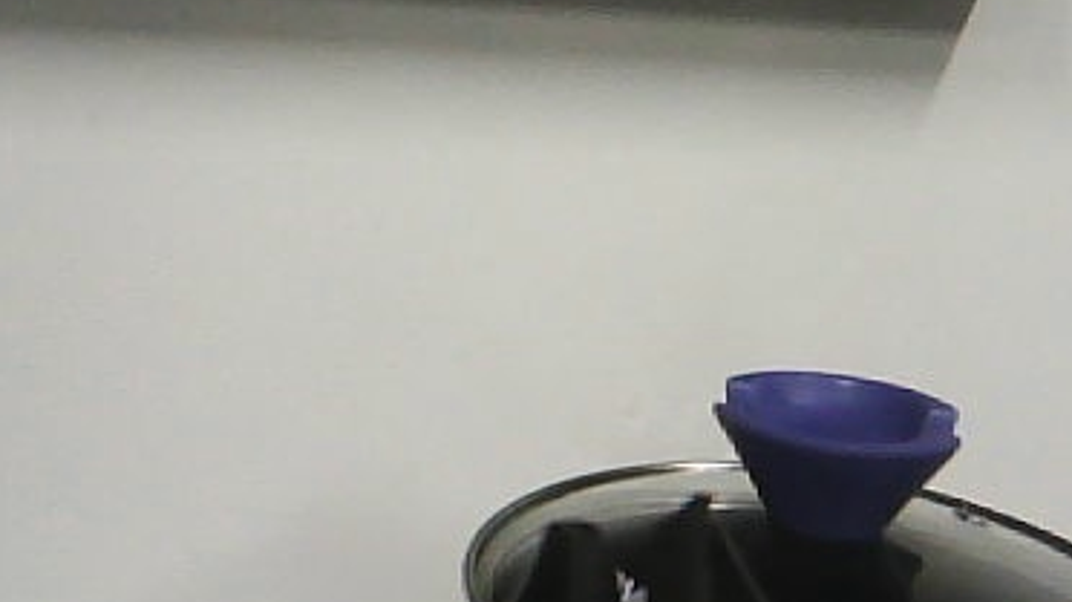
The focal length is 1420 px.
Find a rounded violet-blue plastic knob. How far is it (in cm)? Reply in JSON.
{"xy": [837, 447], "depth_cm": 30.6}
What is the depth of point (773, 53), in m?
0.602
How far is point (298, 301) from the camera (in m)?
0.538
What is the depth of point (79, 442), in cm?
51.6
